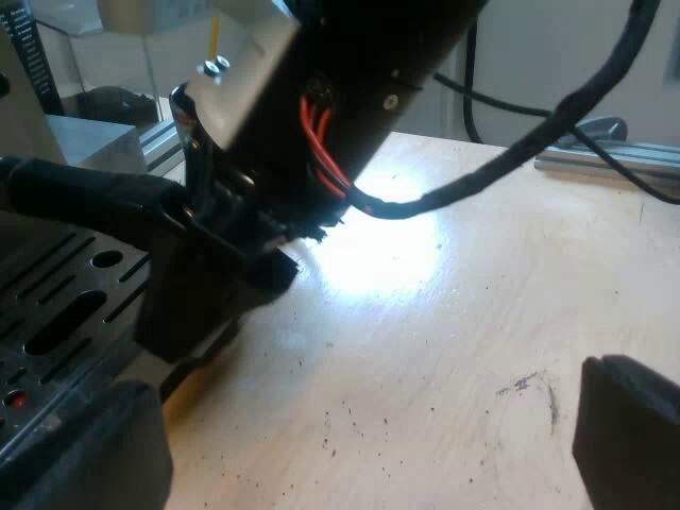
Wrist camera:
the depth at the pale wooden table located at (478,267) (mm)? 476 millimeters from the camera.
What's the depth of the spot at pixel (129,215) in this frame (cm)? Maybe 26.9 centimeters.
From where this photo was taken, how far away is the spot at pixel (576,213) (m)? It's 0.531 meters away.
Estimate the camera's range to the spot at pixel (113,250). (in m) The camera is 0.411 meters from the spot at pixel (113,250).
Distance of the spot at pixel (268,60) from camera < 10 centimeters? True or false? False.
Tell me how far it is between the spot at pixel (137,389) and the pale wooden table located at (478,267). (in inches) ~15.4 inches
